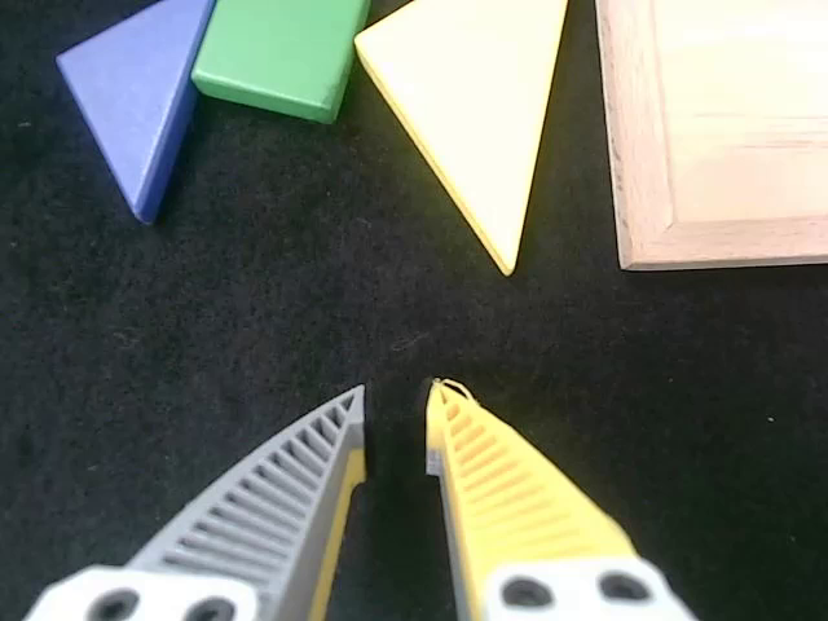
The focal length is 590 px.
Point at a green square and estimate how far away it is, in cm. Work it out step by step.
Position in the image: (272, 54)
Endpoints: (207, 28), (350, 62)
Apparent span = √((350 − 207)² + (62 − 28)²) = 147 px
Actual span ≈ 3.6 cm
Distance from the camera = focal length × actual span ÷ apparent span = 590 × 3.6 ÷ 147 = 14.4 cm
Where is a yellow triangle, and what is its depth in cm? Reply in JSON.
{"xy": [461, 67], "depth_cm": 14.3}
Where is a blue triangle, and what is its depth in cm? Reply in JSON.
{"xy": [127, 74], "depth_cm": 14.8}
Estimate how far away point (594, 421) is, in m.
0.139
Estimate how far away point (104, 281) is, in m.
0.152
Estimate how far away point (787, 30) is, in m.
0.143
